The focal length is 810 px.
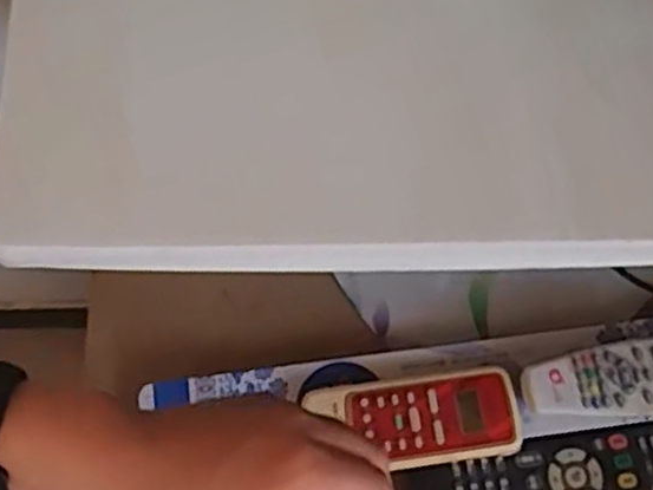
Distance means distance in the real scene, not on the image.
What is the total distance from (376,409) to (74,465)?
210mm

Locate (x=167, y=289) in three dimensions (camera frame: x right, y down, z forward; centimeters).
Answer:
(-10.7, 3.0, 54.7)

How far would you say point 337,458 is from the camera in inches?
14.44

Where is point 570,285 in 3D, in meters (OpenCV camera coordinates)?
(0.167, 0.027, 0.554)

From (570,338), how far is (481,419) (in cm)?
8.6

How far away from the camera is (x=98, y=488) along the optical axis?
35.2 cm

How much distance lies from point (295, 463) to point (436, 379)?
0.587 ft

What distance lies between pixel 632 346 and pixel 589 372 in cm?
3.6

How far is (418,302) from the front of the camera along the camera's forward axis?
1.808ft

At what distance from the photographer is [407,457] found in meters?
0.50

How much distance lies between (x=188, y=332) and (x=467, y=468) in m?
0.20

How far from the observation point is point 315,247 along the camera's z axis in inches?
13.28

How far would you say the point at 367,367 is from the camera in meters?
0.54

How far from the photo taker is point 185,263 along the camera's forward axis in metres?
0.34

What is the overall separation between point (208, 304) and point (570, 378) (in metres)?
0.24

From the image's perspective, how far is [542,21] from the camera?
0.38 metres

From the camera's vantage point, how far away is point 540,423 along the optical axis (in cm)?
52.4

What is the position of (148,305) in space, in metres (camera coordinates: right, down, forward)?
(-0.120, 0.040, 0.550)
